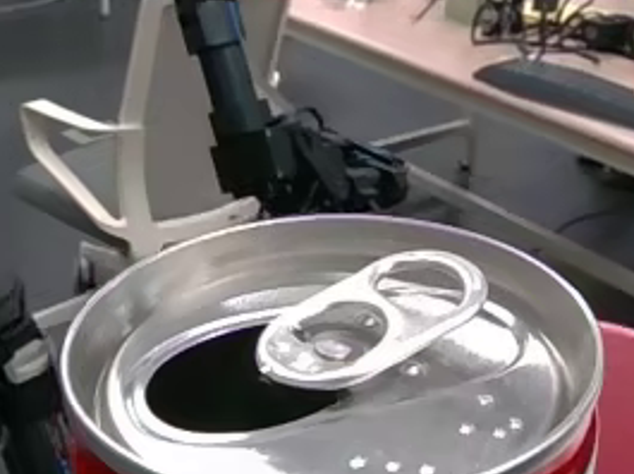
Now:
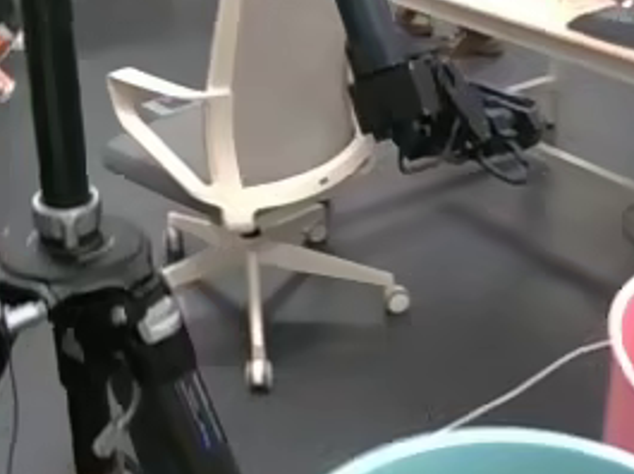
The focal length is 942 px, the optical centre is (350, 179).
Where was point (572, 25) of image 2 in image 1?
[478, 75]
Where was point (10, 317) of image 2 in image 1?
out of view
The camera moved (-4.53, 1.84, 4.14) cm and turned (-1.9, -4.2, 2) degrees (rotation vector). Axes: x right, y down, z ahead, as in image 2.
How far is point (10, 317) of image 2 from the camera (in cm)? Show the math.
Same point in image 1: out of view, so can't triangulate
Estimated depth ≈ 59.2 cm
